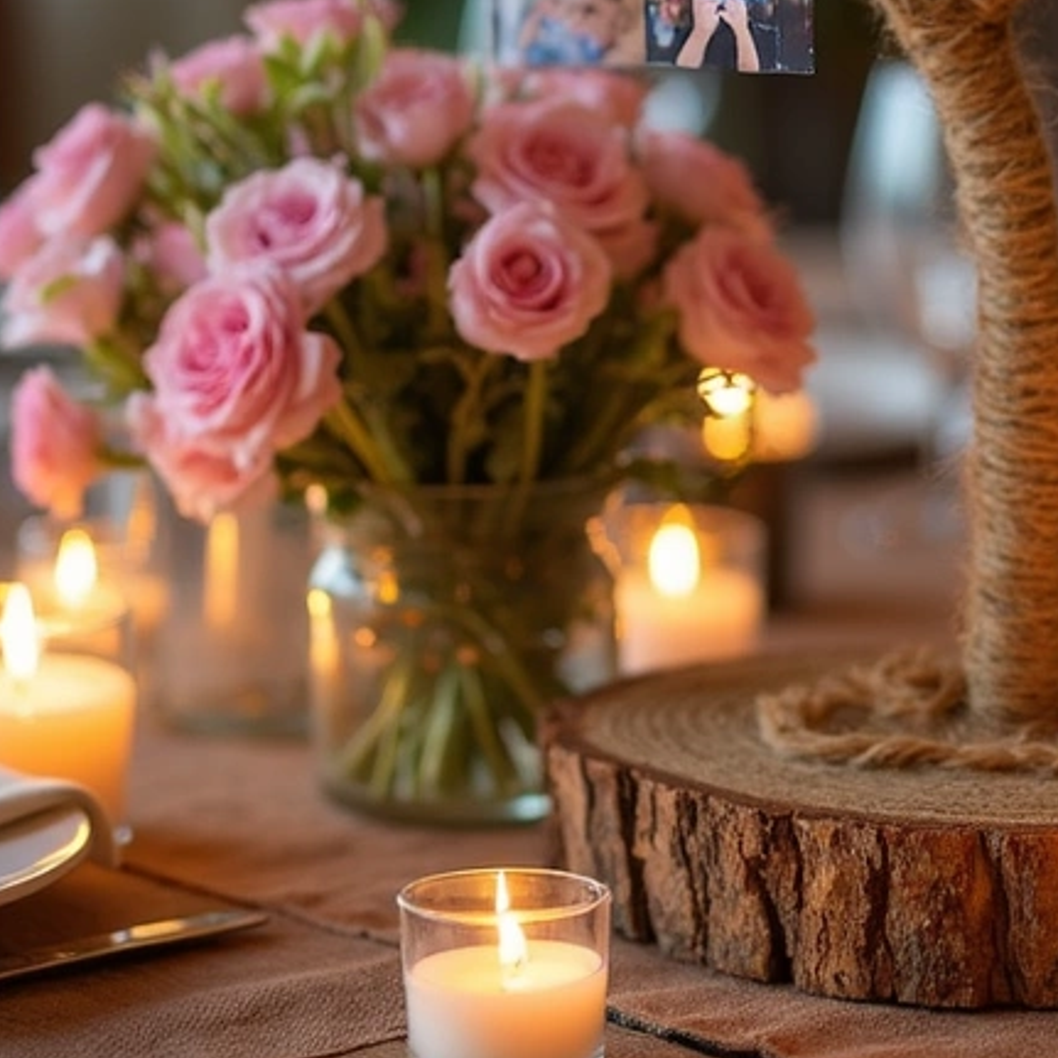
the clear glass vase seen at (x=455, y=646) ↔ the bouquet of pink roses seen at (x=389, y=349) distance - 10 centimetres
estimated depth of the bouquet of pink roses seen at (x=389, y=349) - 145 centimetres
sensor-to-clear glass vase distance - 148 centimetres
the spot at (x=460, y=985) camera depth - 120 centimetres
Euclidean distance the spot at (x=607, y=241) to the spot at (x=460, y=985) - 31 centimetres
